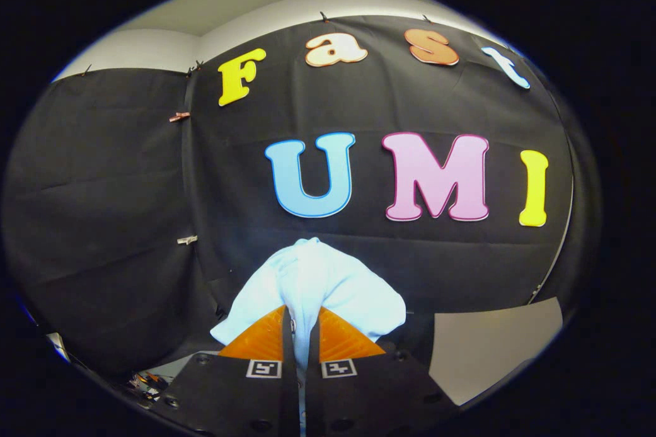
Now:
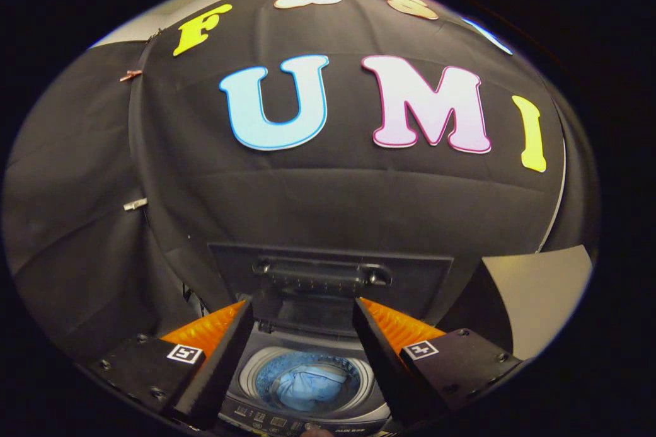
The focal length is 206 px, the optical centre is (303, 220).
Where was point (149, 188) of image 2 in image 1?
[201, 230]
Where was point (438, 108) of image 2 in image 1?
[443, 184]
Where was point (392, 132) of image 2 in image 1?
[401, 208]
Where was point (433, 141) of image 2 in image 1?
[435, 215]
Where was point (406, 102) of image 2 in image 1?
[416, 181]
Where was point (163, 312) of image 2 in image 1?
[194, 326]
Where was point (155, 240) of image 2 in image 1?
[201, 270]
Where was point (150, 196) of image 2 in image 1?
[202, 237]
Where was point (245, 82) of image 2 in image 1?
[287, 154]
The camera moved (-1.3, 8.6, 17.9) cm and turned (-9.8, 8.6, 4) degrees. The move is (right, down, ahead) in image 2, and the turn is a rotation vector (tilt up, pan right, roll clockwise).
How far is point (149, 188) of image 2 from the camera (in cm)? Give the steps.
Match in image 1: (201, 230)
Lens distortion: too large to triangulate
Estimated depth ≈ 67.1 cm
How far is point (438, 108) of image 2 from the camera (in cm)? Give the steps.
Match in image 1: (443, 184)
Lens distortion: too large to triangulate
Estimated depth ≈ 36.5 cm
